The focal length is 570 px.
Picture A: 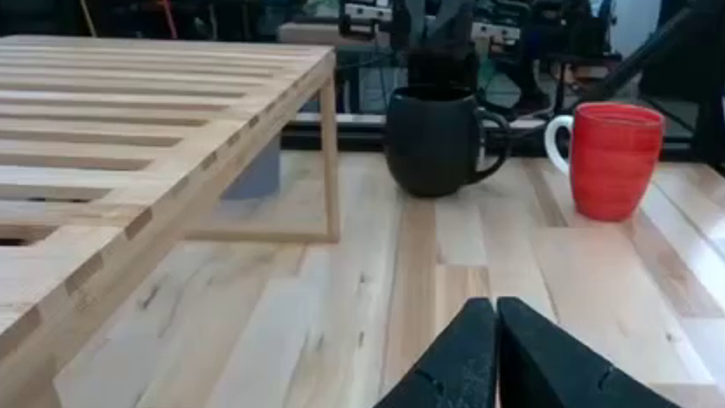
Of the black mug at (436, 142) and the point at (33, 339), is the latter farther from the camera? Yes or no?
No
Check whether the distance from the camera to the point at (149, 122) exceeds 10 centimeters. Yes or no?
Yes
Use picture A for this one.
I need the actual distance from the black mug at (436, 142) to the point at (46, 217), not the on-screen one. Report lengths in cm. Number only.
45.7
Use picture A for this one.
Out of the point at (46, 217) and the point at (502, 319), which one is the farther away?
point at (46, 217)
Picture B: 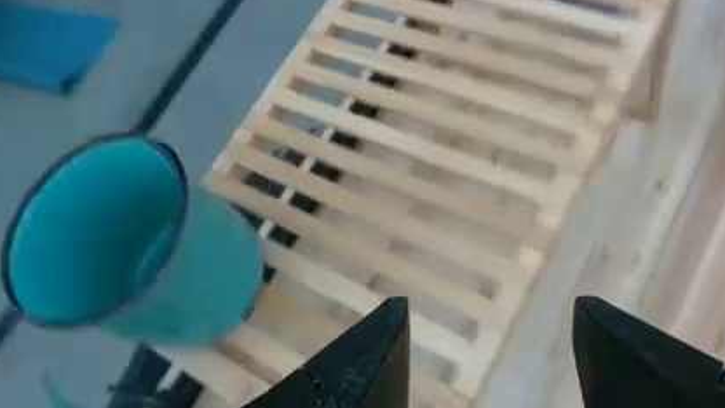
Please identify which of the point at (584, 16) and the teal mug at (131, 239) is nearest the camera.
teal mug at (131, 239)
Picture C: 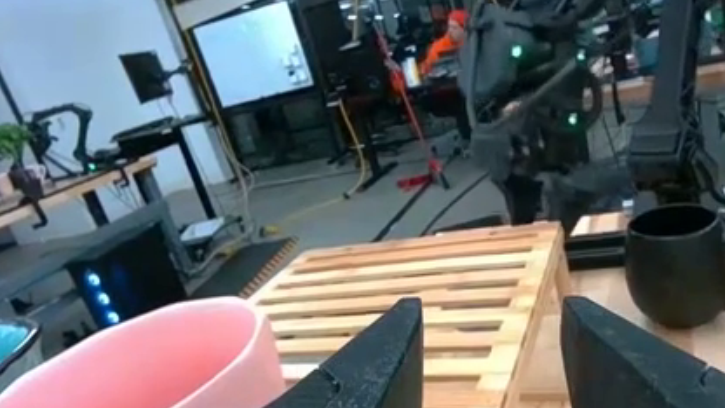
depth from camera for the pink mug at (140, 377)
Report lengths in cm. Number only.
22.6
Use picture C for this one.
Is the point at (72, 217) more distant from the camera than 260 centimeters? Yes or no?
Yes
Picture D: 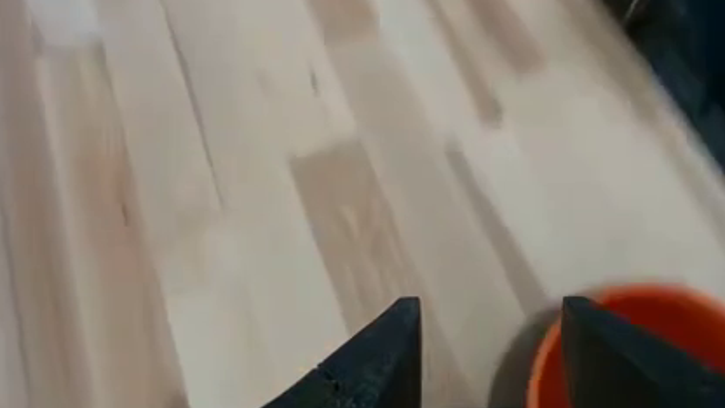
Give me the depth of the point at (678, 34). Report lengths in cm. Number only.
35.9
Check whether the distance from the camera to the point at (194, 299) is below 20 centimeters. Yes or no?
No
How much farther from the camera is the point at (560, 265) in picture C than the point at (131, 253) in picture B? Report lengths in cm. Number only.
9.6
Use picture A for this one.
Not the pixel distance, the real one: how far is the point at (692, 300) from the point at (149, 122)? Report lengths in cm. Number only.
41.4
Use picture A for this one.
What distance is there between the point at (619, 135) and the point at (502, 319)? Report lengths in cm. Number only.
49.3
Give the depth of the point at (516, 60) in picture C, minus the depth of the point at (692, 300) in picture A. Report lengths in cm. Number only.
7.6
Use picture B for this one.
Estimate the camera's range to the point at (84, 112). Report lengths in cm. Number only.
201.7
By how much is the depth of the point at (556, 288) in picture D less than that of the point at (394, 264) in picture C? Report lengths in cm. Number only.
19.0
